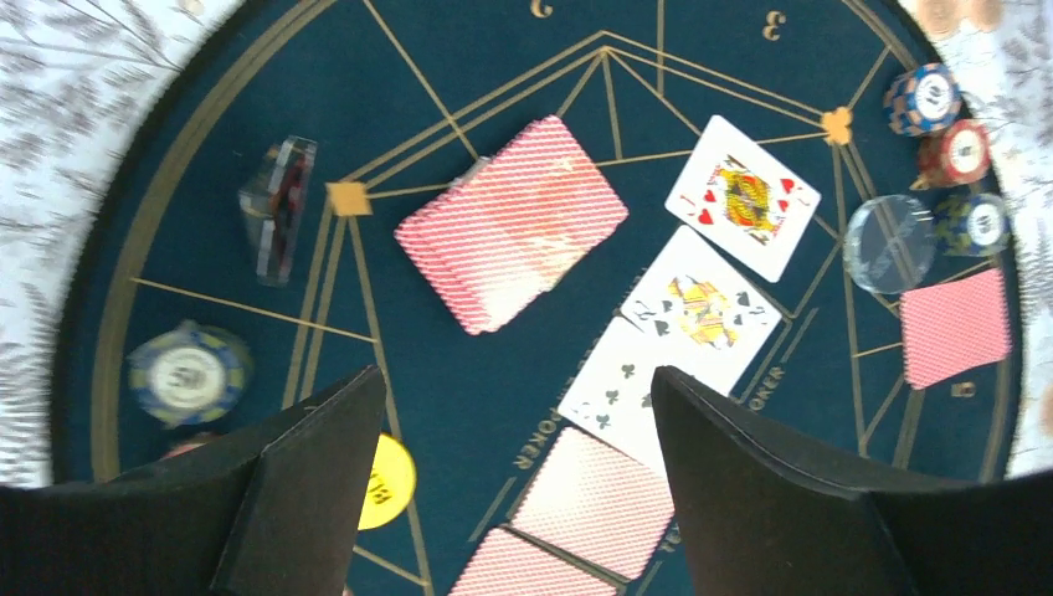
> Using the disc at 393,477 as the anchor, say whether the red-backed card at 594,509 is right or left of it in the image.
right
> Quick check: is the red-backed card at 594,509 too wide for fingers that open to 140 millimetres?
no
> In camera-relative terms, what left/right, up/down and forward/back movement carries the slanted card at 740,198 to the position of the disc at 393,477?
left by 193 millimetres, down by 149 millimetres, back by 45 millimetres
> Which way, up or down in the image, would the slanted card at 740,198 have to slide to end up at the red-backed card at 594,509?
down
